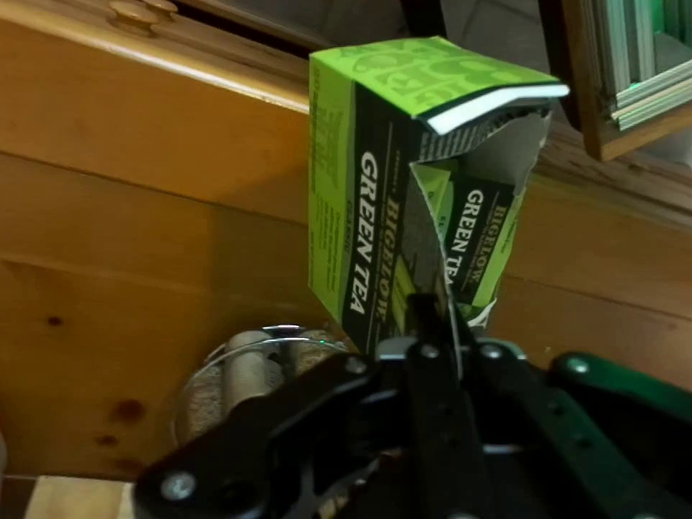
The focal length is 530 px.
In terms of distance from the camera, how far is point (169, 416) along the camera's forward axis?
47.6cm

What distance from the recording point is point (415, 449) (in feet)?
0.286

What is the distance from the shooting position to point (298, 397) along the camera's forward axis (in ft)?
0.355

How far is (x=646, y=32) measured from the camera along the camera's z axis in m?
0.435

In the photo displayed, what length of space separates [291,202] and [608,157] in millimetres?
336

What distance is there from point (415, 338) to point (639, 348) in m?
0.494

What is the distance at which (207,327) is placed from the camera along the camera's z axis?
1.431 feet

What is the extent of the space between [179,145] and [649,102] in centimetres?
40.2

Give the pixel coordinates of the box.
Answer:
(370, 194)

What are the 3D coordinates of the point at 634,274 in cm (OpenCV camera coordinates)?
(26.4, 1.4, 48.8)

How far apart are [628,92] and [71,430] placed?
0.570 metres

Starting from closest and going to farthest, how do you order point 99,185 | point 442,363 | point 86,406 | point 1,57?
1. point 442,363
2. point 1,57
3. point 99,185
4. point 86,406

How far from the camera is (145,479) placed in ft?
0.282

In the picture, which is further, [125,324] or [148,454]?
[148,454]

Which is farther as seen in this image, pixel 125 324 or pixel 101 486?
pixel 101 486

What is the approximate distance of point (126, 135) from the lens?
0.347 m

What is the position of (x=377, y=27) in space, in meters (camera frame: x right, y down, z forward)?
(0.069, -0.516, 1.178)

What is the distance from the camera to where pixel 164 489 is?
0.274 feet
